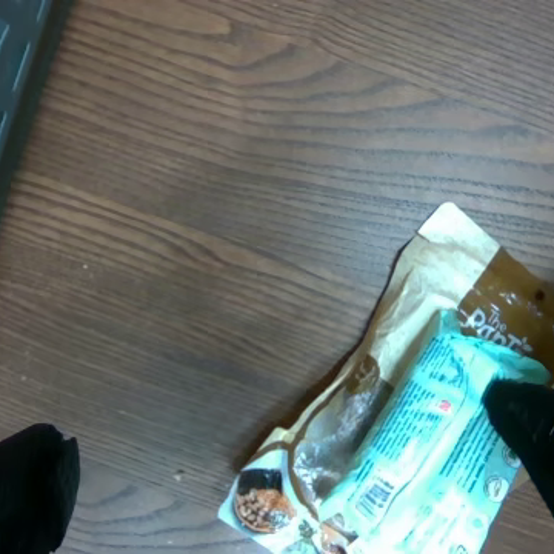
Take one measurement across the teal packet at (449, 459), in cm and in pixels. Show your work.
Actual size ≈ 7.5 cm
Endpoints: (379, 416), (505, 494)
Size in pixels = sqrt((505 - 379)^2 + (494 - 416)^2) = 148 px
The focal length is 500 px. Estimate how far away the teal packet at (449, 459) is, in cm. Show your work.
Distance = focal length * actual size / size in pixels = 500 * 7.5 / 148 = 25.3 cm
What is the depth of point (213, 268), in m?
0.300
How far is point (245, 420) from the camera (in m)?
0.306
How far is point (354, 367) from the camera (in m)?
0.293
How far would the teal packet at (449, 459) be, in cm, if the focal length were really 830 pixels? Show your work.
Distance = focal length * actual size / size in pixels = 830 * 7.5 / 148 = 42.1 cm
